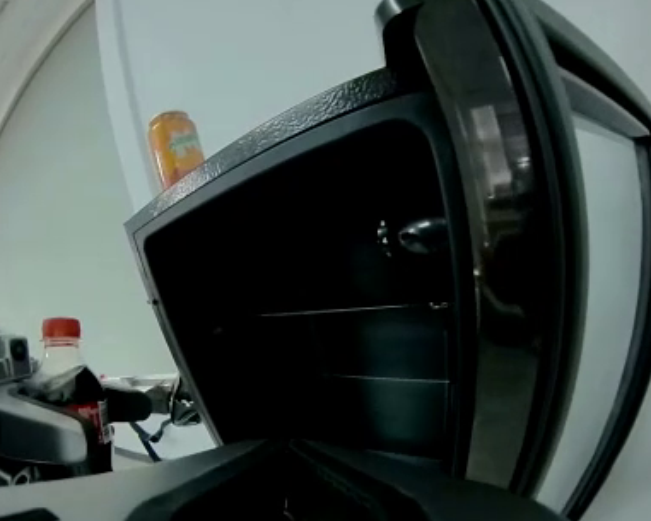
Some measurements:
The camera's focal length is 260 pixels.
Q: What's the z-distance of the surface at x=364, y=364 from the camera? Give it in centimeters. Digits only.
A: 52.4
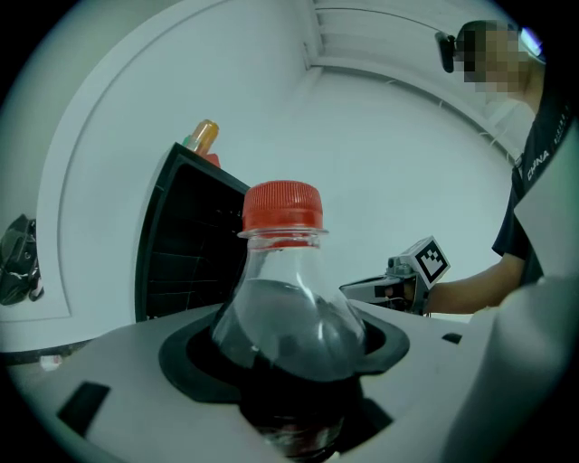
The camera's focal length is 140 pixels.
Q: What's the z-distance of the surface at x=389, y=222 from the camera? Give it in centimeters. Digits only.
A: 66.7
